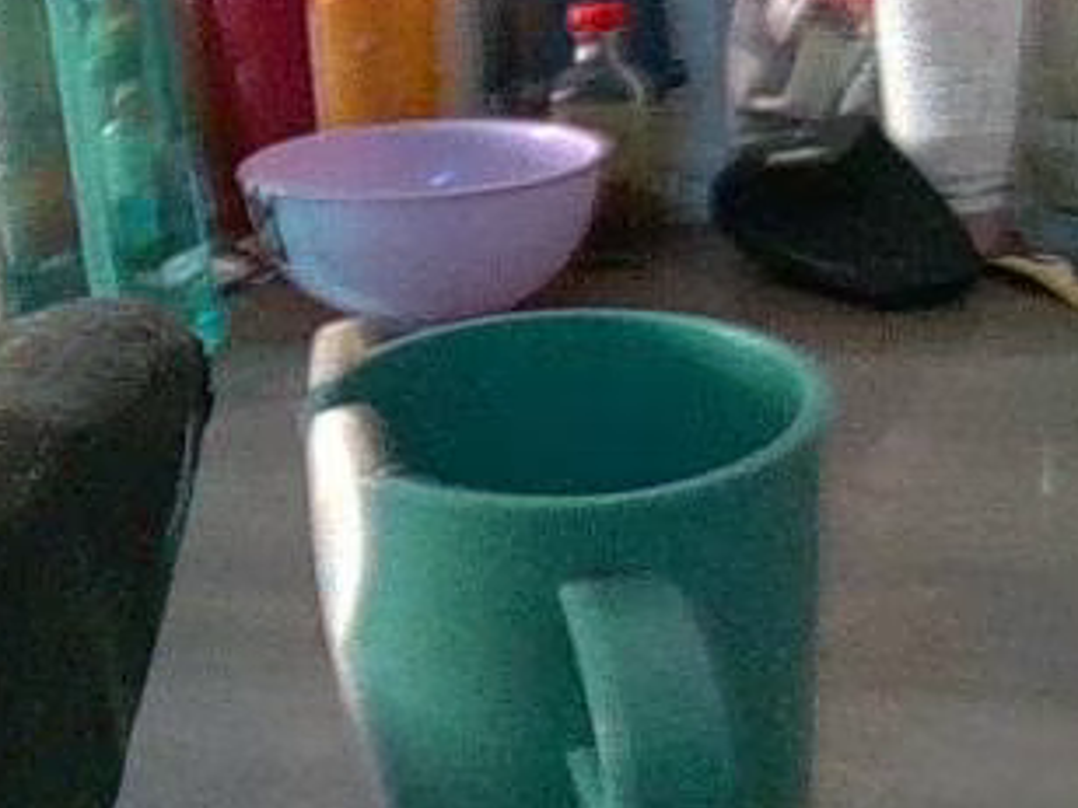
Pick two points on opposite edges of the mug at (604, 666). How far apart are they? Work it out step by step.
Actual size ≈ 7.1 cm
Edge pixels: (335, 656), (814, 675)
Size in the image = sqrt((814 - 335)^2 + (675 - 656)^2) = 479 px
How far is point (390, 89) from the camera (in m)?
0.64
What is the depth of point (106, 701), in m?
0.08
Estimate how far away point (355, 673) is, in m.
0.21
